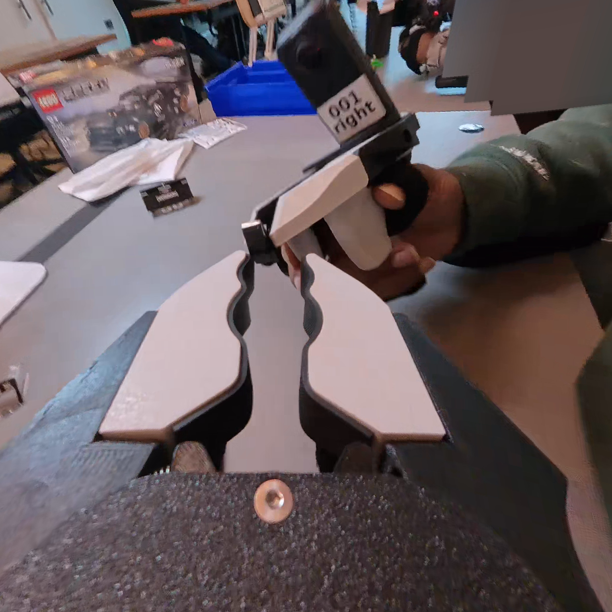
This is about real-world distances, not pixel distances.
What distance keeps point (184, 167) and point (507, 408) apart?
531 millimetres

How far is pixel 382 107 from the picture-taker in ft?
0.70

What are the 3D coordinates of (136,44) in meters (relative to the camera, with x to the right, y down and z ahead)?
(-1.682, -2.590, 2.796)

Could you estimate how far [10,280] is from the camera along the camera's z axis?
345mm

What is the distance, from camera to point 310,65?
0.20 m

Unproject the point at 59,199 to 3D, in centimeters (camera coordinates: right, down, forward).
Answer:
(-40.0, -17.6, 47.1)

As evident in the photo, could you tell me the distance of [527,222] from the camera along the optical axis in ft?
0.87

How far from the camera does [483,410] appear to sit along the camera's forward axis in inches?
2.89

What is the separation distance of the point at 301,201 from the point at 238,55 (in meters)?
4.50

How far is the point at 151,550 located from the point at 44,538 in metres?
0.02

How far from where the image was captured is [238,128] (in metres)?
0.59

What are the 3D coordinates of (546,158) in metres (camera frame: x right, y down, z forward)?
(0.185, -0.118, 0.259)

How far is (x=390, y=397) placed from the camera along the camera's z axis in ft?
0.24

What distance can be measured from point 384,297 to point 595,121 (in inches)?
9.28

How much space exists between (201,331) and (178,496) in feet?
0.14

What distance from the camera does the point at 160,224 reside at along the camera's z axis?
0.40 metres

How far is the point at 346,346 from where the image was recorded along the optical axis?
8.5cm
